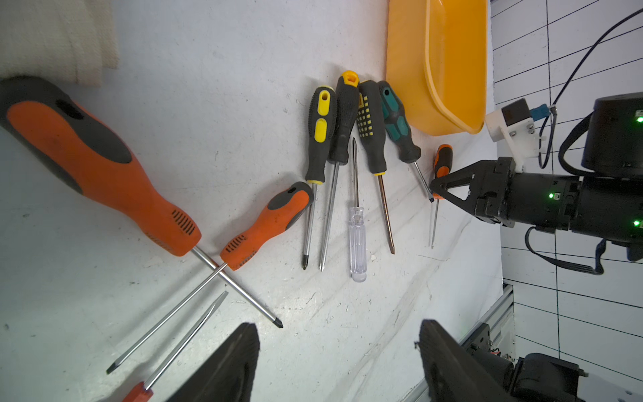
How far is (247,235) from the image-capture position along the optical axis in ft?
0.534

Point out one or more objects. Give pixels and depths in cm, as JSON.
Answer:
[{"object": "big orange-handled screwdriver", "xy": [104, 164], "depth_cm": 10.8}, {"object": "green-handled screwdriver", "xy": [397, 122], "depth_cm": 26.2}]

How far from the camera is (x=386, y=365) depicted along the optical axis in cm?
28.3

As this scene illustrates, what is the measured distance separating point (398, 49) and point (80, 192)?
0.303m

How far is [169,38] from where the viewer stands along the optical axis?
14.7cm

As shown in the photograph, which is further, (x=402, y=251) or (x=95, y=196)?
(x=402, y=251)

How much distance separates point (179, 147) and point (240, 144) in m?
0.041

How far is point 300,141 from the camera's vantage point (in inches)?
8.23

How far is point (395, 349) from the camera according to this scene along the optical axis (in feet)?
0.969

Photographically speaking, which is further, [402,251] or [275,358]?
[402,251]

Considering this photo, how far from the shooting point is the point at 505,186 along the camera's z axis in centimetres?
25.1

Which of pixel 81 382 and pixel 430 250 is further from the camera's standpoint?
pixel 430 250

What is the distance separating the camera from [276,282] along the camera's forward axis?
0.193m

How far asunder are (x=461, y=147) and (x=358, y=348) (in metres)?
0.379

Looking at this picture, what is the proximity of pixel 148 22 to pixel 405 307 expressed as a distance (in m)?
0.365

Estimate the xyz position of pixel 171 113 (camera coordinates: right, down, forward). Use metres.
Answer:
(-0.104, -0.054, 0.147)

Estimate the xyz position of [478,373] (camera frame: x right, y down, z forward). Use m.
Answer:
(0.043, 0.047, 0.066)

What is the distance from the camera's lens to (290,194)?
7.04 inches
